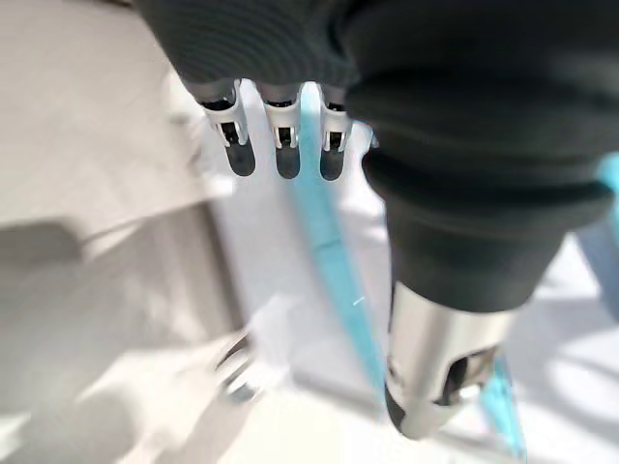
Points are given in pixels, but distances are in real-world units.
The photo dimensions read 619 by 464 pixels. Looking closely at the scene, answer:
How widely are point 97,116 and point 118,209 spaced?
0.578ft

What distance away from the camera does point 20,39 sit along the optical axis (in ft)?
1.674

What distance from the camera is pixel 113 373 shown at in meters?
0.521

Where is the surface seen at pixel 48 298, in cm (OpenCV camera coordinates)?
(-41.6, 7.0, 48.5)

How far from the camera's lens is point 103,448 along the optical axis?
50.2 centimetres

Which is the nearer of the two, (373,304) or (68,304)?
(373,304)

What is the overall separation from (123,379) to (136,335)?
0.076 meters

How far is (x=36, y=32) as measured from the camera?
523mm

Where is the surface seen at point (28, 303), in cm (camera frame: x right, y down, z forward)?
(-43.5, 7.6, 47.0)

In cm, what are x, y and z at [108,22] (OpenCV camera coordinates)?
(-38.4, -45.4, 58.4)

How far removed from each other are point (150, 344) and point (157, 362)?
0.123 ft

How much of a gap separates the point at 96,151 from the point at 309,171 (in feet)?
1.565

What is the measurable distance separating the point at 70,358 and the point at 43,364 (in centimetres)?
3.4

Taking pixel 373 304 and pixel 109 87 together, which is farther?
pixel 109 87

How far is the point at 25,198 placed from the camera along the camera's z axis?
48.4cm

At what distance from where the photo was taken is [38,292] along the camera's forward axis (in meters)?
0.478

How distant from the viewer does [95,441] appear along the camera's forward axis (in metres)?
0.497

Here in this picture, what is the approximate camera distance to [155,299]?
57.1 cm

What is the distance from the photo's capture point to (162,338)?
1.878 ft

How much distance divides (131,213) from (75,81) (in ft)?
0.833

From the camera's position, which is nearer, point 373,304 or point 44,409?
point 373,304
